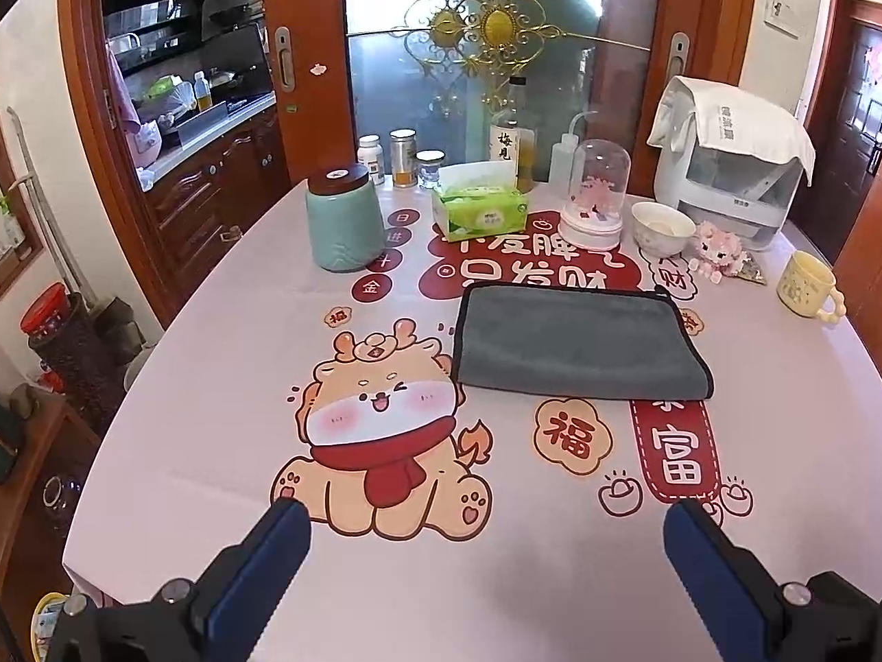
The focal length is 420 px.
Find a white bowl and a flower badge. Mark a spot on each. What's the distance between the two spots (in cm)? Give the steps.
White bowl: pixel (664, 227), depth ≈ 63.1 cm
Flower badge: pixel (571, 436), depth ≈ 41.5 cm
Gap in the image plane ≈ 38.3 cm
Depth gap = 63.1 − 41.5 = 21.6 cm
Straight-line distance = √(gap in the image plane² + depth gap²) = √(38.3² + 21.6²) = 44.0 cm
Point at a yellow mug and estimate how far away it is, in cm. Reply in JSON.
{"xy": [808, 285], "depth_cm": 52.5}
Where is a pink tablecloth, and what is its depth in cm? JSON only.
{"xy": [485, 577], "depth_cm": 32.3}
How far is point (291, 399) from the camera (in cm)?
43.2
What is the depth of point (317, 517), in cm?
34.9
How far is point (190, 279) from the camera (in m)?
1.314
